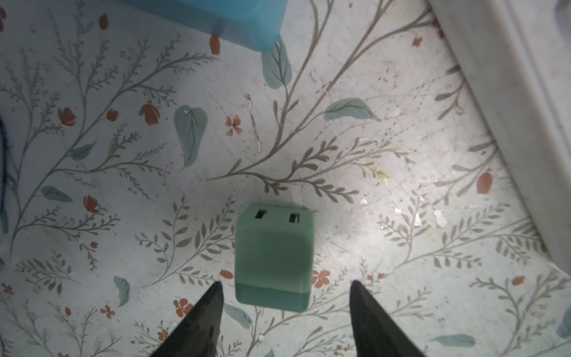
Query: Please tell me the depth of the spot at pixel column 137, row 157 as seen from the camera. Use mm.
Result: 123
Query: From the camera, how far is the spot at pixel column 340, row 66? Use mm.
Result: 97
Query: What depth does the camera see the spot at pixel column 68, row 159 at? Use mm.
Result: 129
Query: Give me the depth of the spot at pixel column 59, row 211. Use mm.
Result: 141
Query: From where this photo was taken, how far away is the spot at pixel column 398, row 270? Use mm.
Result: 121
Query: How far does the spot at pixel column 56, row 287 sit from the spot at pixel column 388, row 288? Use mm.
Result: 252
